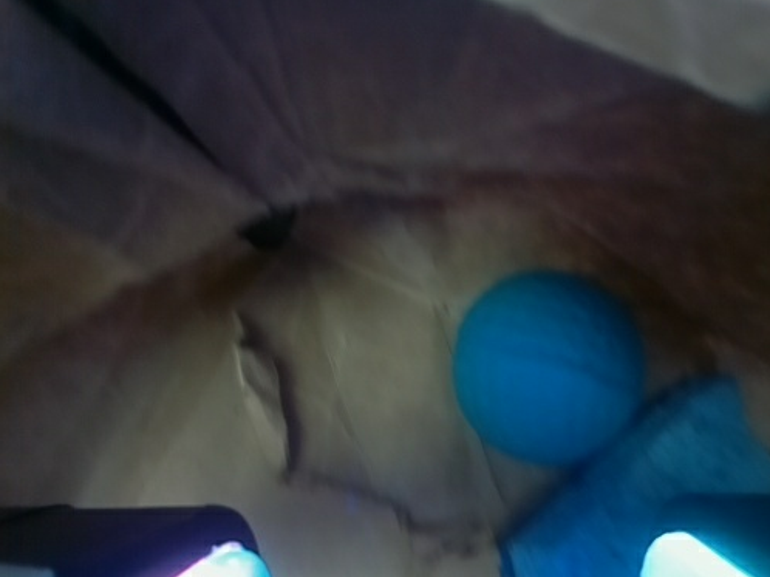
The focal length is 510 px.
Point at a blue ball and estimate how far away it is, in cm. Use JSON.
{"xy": [548, 358], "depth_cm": 10.0}
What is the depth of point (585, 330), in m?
0.10
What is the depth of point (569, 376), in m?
0.10
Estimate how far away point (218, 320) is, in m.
0.12
